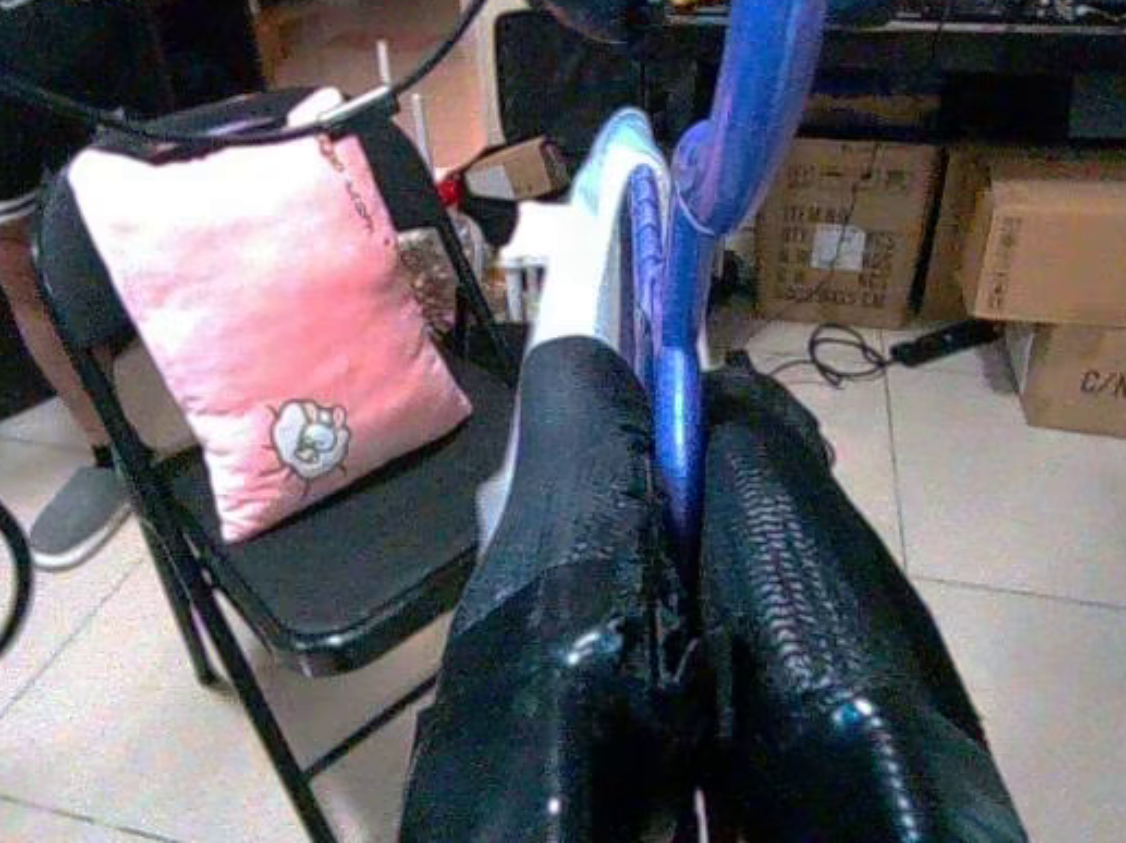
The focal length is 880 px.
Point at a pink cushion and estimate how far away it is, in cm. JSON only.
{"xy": [268, 345], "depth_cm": 82.8}
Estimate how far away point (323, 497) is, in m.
0.888
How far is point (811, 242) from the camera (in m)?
1.644
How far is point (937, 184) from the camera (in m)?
1.545
